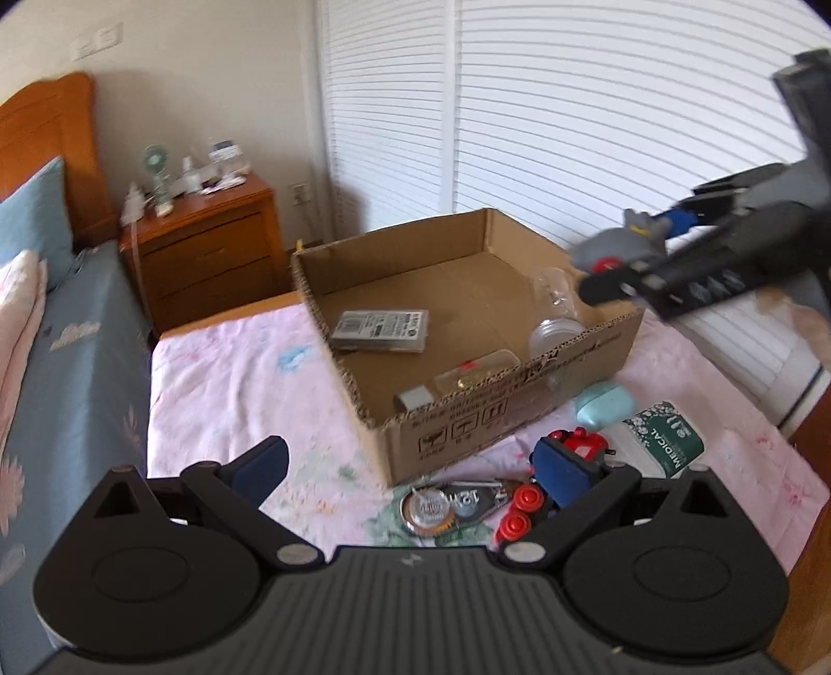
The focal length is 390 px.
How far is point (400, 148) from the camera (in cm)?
96.4
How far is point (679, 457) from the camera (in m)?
0.22
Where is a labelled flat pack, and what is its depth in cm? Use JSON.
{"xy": [383, 331], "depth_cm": 34.0}
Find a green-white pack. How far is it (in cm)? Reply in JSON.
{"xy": [662, 442], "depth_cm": 22.6}
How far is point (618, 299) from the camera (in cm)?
16.1
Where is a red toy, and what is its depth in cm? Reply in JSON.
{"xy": [525, 507], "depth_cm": 21.7}
